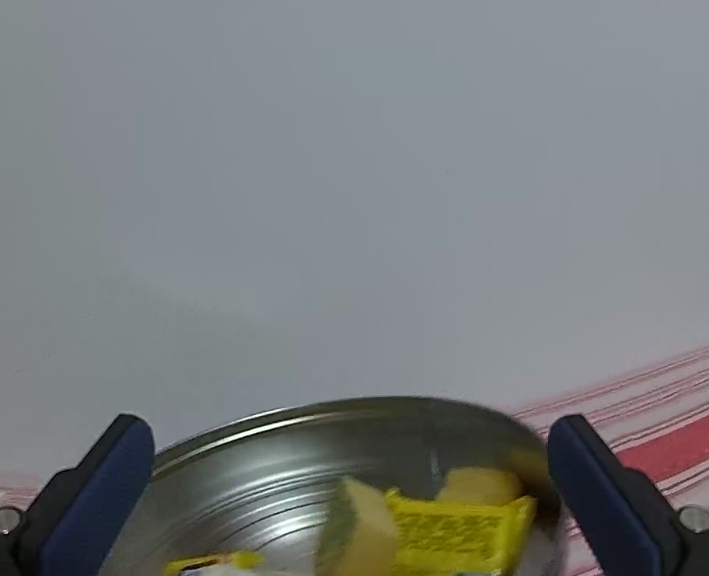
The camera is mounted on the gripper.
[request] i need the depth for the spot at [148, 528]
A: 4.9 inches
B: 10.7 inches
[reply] B
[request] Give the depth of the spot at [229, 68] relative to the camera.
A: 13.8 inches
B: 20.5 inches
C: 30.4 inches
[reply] A
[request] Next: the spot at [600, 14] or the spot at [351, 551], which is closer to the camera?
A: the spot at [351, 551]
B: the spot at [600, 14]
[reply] A
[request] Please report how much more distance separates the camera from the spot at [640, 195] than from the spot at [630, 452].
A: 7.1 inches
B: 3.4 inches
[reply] B
